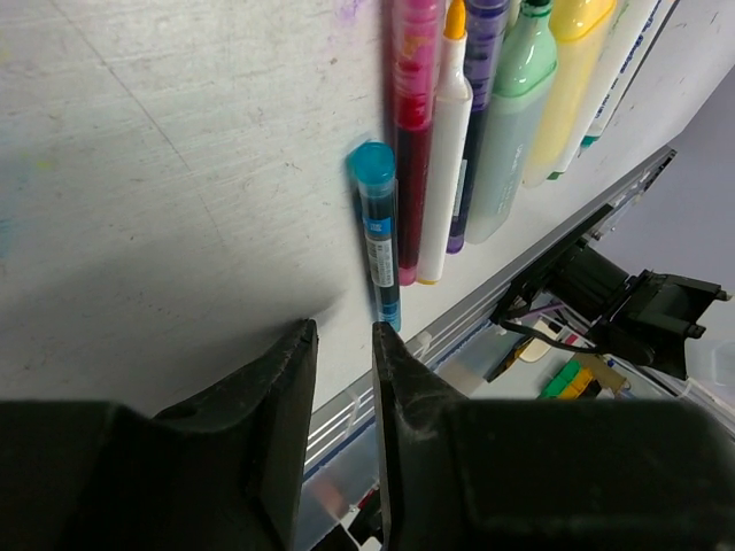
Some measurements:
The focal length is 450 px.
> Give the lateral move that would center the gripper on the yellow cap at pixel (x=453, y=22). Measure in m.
right: 0.025 metres
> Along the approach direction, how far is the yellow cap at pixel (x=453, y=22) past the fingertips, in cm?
1.9 centimetres
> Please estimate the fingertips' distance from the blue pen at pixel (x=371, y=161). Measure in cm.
6.2 centimetres
